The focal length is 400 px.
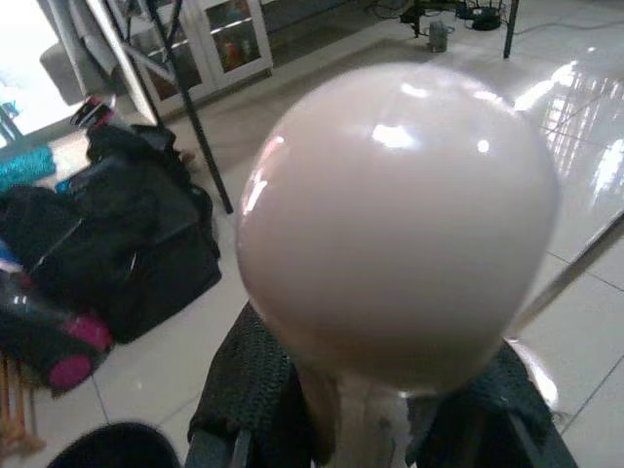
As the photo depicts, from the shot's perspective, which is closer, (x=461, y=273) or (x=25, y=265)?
(x=461, y=273)

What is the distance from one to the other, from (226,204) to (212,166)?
0.152m

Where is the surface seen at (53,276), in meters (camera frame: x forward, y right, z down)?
(0.836, -0.559, 0.086)

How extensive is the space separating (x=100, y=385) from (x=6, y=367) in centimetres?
20.5

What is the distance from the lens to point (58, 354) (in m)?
0.874

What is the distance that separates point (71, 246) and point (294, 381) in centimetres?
94.3

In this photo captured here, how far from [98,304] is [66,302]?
0.063m

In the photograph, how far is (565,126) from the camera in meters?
1.354

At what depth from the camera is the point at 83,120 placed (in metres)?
1.240

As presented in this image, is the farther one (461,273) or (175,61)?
(175,61)

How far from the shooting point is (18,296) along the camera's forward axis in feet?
2.719

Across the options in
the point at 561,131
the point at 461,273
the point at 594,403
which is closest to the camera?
the point at 461,273

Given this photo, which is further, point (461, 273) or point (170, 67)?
point (170, 67)

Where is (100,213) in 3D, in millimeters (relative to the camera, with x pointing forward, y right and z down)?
(908, -497, -51)

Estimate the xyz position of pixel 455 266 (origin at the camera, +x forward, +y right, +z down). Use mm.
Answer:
(46, 16, 4)

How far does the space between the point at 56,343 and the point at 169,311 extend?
253 mm

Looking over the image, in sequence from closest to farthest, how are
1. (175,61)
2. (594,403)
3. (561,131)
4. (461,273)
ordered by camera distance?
1. (461,273)
2. (594,403)
3. (175,61)
4. (561,131)

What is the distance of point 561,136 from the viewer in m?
1.318

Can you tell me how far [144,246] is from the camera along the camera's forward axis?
899 mm

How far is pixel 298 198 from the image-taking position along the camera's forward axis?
0.049 m

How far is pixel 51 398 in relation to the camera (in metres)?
0.931

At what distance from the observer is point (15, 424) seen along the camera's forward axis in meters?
0.802

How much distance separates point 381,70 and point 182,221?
97.0 cm
